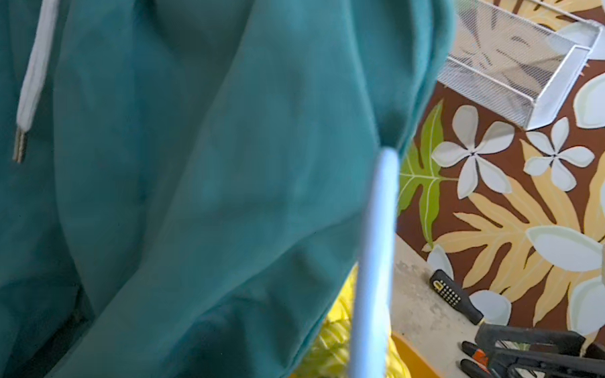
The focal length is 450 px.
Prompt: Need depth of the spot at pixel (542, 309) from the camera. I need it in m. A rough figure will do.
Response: 0.70

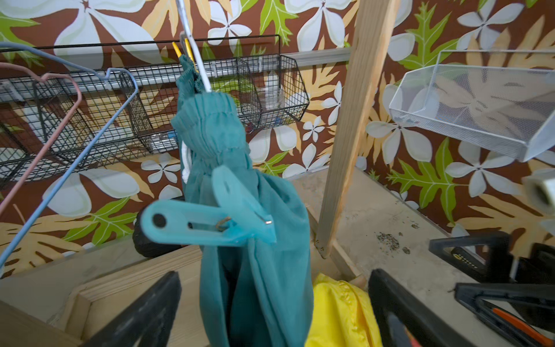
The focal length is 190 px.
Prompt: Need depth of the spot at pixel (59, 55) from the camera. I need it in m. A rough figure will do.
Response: 0.35

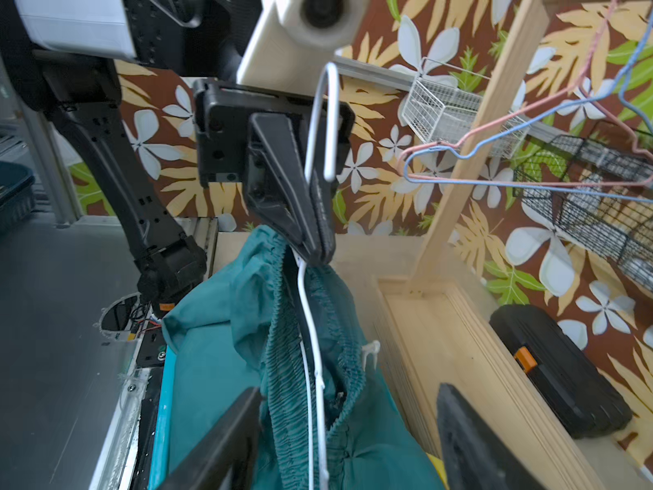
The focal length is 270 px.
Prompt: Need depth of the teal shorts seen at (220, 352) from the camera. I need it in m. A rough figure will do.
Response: 0.32

